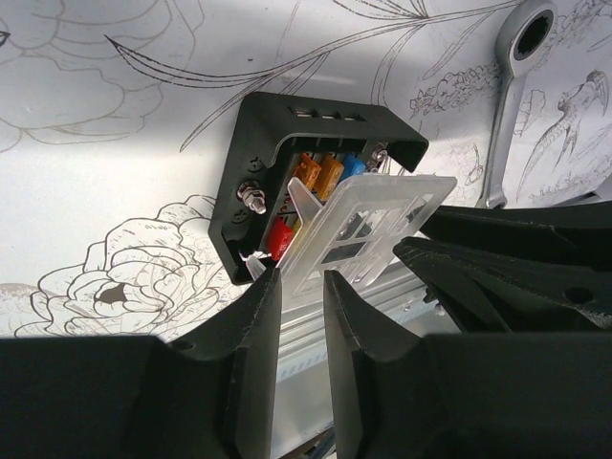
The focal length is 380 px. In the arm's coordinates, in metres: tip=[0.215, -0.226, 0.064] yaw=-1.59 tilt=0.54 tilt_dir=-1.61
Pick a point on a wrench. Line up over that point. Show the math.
Wrench: pixel (526, 29)
Spot straight below the gripper: (281, 261)
Error right in the image ≈ 0.173 m
Error up in the image ≈ 0.041 m
Image right, in the arm's axes = (cos(yaw), sin(yaw)) = (cos(-1.59), sin(-1.59)) = (-0.019, -1.000)
Image up, in the arm's axes = (-sin(yaw), cos(yaw)) = (1.000, -0.019)
Move = error right × image right + error up × image up = 0.173 × (-0.019, -1.000) + 0.041 × (1.000, -0.019) = (0.038, -0.174) m
New position = tip + move = (0.215, -0.226) + (0.038, -0.174) = (0.253, -0.400) m
Length of the move = √(0.038² + (-0.174)²) = 0.178 m
Lined up before moving (within 0.02 m)? 0.178 ≥ 0.02, so no
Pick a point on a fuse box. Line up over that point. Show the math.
Fuse box: pixel (302, 147)
Spot straight below the gripper: (281, 261)
Error right in the image ≈ 0.026 m
Error up in the image ≈ 0.031 m
Image right, in the arm's axes = (cos(yaw), sin(yaw)) = (cos(-1.59), sin(-1.59)) = (-0.019, -1.000)
Image up, in the arm's axes = (-sin(yaw), cos(yaw)) = (1.000, -0.019)
Move = error right × image right + error up × image up = 0.026 × (-0.019, -1.000) + 0.031 × (1.000, -0.019) = (0.031, -0.027) m
New position = tip + move = (0.215, -0.226) + (0.031, -0.027) = (0.246, -0.253) m
Length of the move = √(0.031² + (-0.027)²) = 0.041 m
Lined up before moving (within 0.02 m)? 0.041 ≥ 0.02, so no
